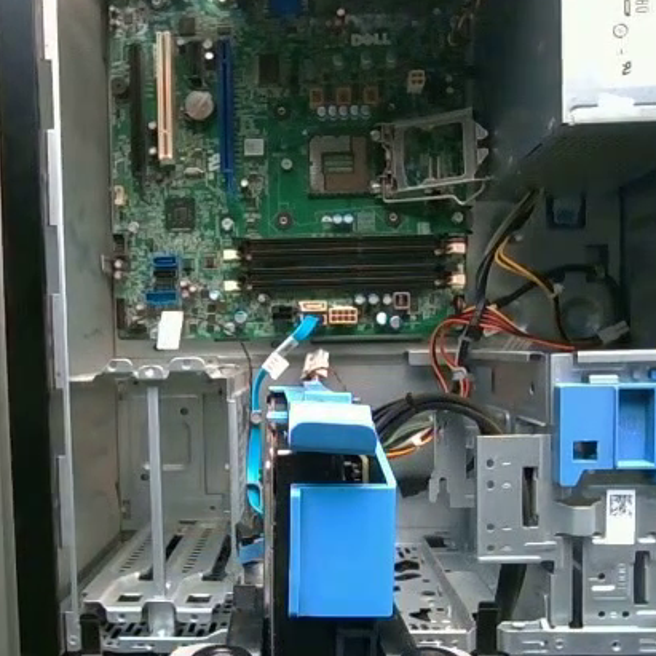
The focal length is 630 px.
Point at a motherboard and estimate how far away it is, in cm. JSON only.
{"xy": [297, 154], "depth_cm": 43.0}
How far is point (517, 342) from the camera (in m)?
0.39
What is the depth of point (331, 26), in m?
0.42
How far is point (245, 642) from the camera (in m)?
0.12
